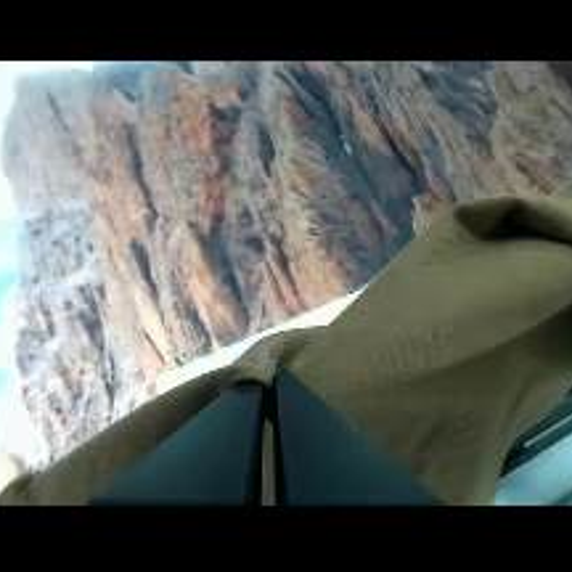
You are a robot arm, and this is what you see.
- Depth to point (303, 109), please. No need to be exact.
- 64 centimetres
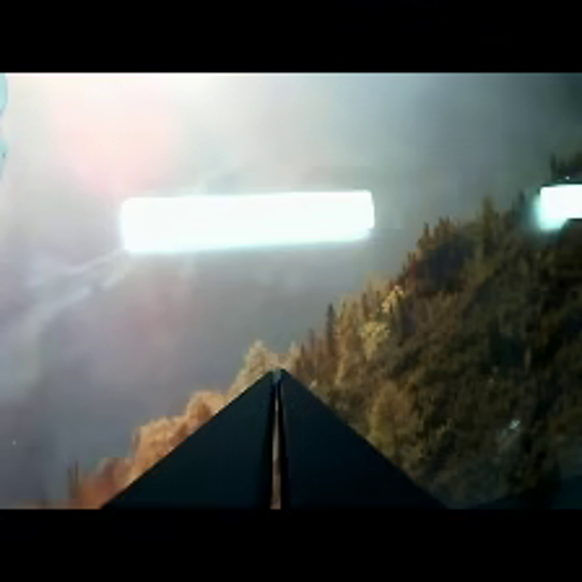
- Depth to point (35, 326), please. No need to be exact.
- 40 centimetres
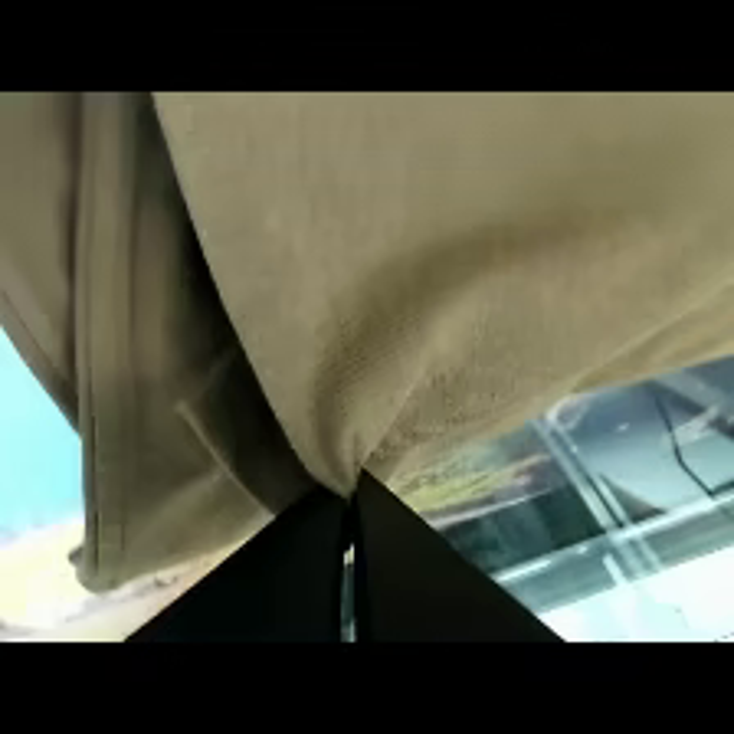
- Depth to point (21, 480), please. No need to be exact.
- 26 centimetres
